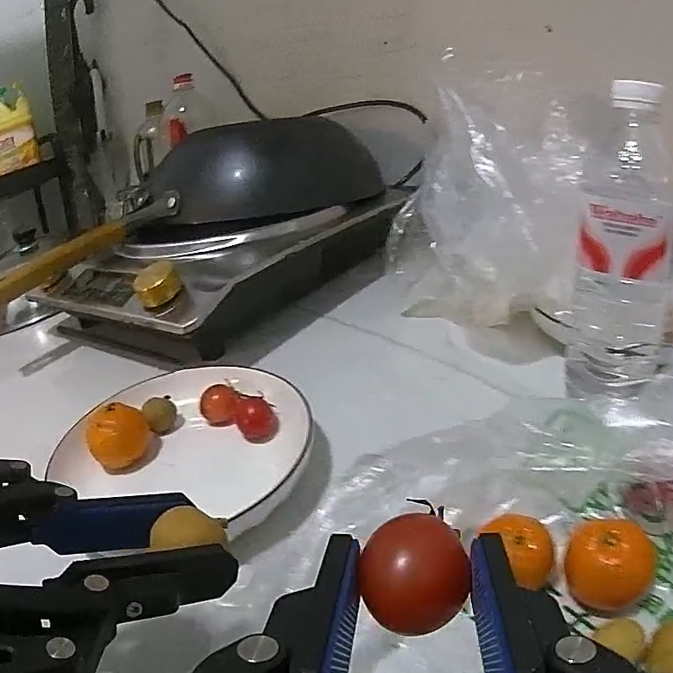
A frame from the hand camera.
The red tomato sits 0.112 m from the camera.
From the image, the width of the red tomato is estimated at 0.028 m.
